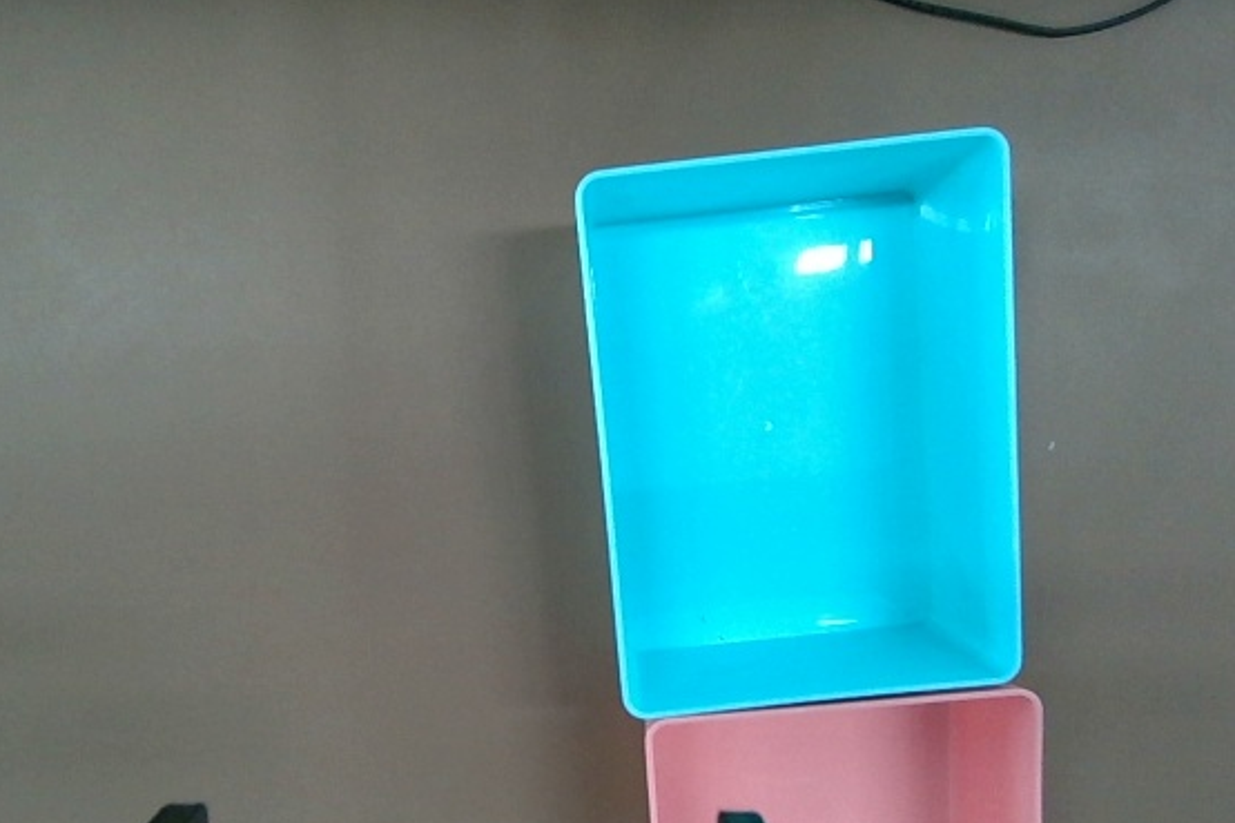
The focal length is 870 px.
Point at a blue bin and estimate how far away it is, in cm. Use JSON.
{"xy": [801, 306], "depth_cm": 58.1}
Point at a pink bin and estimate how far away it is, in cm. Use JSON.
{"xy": [901, 804], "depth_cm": 62.8}
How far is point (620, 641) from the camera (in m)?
0.523
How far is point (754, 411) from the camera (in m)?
0.591
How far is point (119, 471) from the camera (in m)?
0.608
